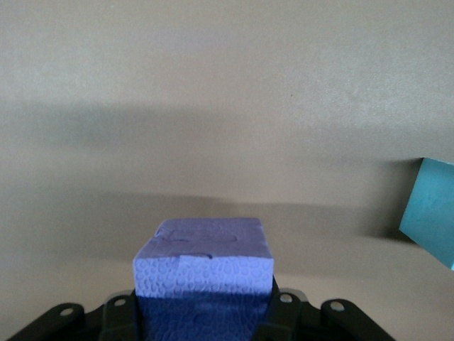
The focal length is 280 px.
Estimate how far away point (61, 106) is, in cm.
21.5
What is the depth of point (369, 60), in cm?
19.5
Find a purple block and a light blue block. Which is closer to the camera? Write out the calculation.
Purple block: at (203, 270), depth: about 11.3 cm
Light blue block: at (428, 220), depth: about 19.3 cm
Compare the depths: 11.3 < 19.3
Answer: purple block
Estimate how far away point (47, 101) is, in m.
0.21
